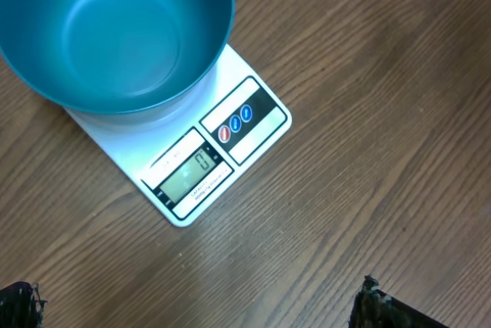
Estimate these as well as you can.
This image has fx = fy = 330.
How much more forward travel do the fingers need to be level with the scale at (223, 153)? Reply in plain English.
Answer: To be level with the scale at (223, 153), the gripper must still advance 21 cm.
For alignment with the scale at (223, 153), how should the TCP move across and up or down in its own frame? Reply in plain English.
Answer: The alignment correction needed for the scale at (223, 153) in the gripper's frame is 2 cm right and 4 cm down.
